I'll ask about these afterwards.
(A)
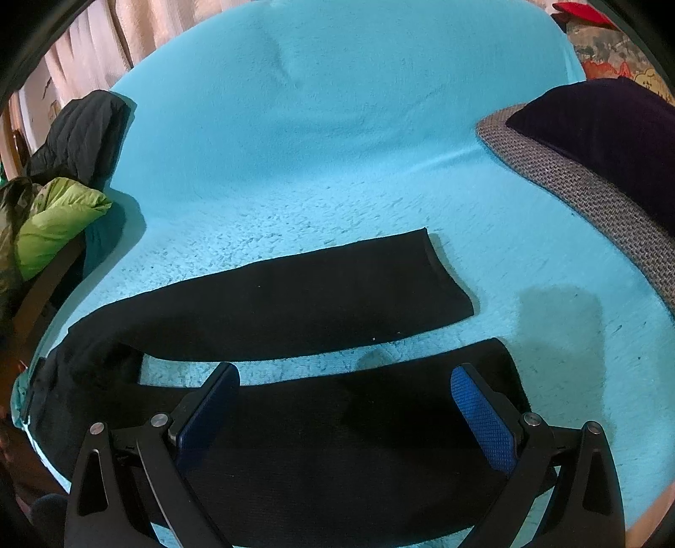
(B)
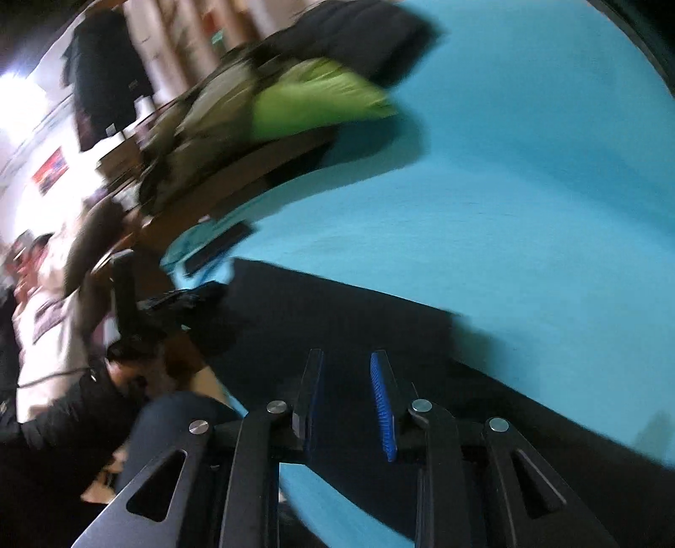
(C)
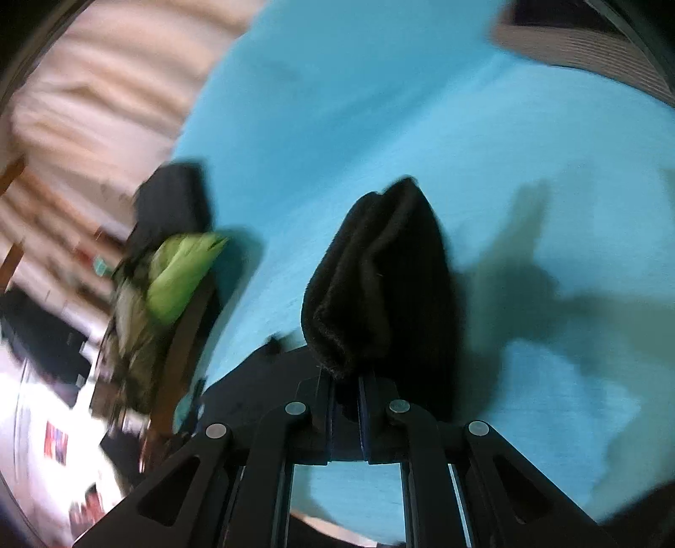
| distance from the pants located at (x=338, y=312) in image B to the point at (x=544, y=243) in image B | 28.0 centimeters. |
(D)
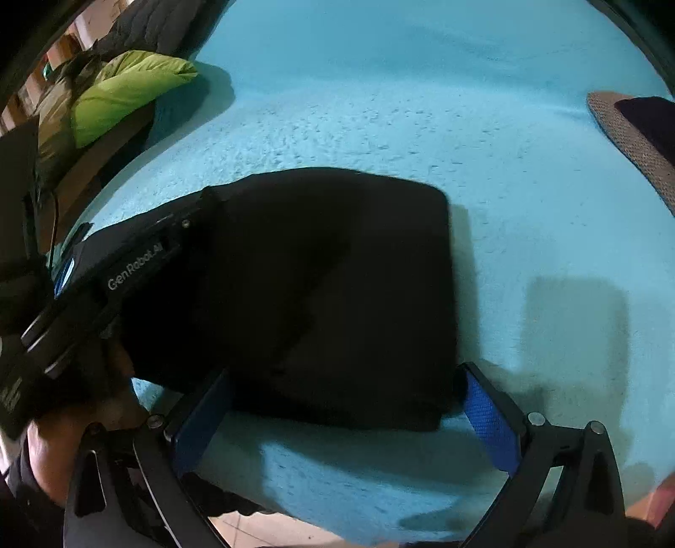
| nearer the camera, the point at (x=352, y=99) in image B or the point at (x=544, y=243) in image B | The point at (x=544, y=243) in image B. |
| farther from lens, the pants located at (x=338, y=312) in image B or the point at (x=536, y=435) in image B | The pants located at (x=338, y=312) in image B. |
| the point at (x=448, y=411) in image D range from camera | 10.6 centimeters. |
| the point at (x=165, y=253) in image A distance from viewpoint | 39.0 centimeters. |
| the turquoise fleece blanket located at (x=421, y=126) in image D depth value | 24.5 centimeters. |
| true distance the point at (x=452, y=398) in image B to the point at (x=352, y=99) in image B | 59.8 centimeters. |
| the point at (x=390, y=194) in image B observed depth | 44.1 centimeters. |
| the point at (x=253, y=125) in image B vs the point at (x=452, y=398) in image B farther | The point at (x=253, y=125) in image B. |
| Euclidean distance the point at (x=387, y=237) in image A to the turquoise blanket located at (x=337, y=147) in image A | 31.1 centimeters. |
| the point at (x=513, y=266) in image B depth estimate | 25.1 centimeters. |
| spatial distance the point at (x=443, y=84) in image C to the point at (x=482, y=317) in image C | 49.2 centimeters. |
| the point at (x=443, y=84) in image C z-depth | 37.4 centimeters. |
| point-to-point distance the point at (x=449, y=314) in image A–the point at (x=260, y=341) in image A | 14.9 centimeters. |
